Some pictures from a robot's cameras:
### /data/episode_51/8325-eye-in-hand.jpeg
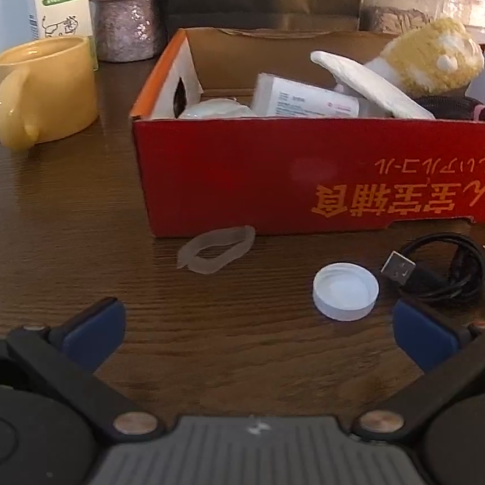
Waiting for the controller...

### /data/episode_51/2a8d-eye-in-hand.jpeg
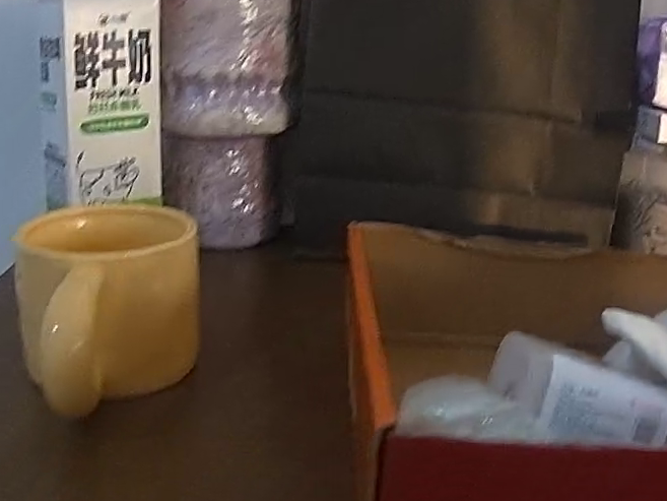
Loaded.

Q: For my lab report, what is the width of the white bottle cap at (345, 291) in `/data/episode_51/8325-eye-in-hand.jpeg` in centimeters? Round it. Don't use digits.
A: Three centimetres
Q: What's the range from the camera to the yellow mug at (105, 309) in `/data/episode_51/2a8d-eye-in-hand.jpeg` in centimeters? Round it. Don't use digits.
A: Thirty-four centimetres
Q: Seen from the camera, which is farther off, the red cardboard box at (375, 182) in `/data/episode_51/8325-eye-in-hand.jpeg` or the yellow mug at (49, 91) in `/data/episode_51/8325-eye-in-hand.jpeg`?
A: The yellow mug
